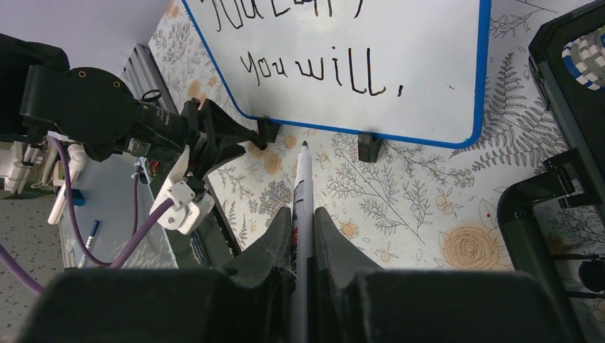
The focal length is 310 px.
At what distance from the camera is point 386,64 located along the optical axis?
247 millimetres

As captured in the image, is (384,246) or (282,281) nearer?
(282,281)

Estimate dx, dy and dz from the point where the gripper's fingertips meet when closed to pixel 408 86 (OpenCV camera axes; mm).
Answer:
(84, -90, 98)

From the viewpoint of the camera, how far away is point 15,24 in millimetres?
609

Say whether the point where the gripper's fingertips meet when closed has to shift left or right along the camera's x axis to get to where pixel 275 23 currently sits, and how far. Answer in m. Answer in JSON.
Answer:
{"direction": "left", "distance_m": 0.027}

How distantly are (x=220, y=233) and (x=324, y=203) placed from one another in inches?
7.49

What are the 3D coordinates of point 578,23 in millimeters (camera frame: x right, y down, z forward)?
(179, -99, 200)

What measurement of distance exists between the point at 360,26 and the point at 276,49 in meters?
0.099

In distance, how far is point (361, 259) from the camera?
8.5 cm

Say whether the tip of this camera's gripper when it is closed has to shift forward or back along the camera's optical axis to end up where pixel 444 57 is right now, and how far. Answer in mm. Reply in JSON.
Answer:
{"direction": "forward", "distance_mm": 67}

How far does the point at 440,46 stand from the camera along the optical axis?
0.700 feet

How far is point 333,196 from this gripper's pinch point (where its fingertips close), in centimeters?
20.6

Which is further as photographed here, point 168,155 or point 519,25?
point 168,155

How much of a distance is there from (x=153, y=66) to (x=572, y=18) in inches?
28.74

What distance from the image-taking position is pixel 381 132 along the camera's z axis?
29.6 cm

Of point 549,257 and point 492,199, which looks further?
point 492,199

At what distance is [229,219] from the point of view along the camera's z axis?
1.490 feet

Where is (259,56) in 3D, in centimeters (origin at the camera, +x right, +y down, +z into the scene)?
(-4.8, -12.5, 32.6)

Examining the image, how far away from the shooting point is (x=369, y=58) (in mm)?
252

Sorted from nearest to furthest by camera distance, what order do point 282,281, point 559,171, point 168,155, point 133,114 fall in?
point 282,281
point 559,171
point 133,114
point 168,155

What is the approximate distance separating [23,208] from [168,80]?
223.3cm

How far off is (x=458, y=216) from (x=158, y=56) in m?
0.669

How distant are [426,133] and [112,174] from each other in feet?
2.387

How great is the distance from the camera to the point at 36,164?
1221mm

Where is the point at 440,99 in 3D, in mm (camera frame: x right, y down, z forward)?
(105, -58, 239)

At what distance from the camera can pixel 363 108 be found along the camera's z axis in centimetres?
29.0

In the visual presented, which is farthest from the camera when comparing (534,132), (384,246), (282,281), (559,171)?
(384,246)
